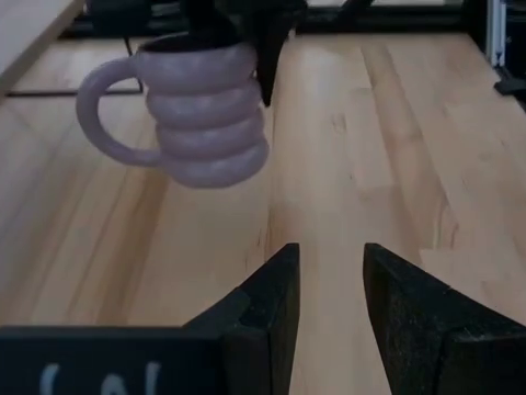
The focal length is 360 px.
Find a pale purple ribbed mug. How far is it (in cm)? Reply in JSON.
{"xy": [194, 70], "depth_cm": 22.0}
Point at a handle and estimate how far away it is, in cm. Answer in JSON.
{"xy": [116, 70], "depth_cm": 21.7}
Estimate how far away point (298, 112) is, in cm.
46.5
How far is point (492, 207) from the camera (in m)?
0.363
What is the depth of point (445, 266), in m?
0.319
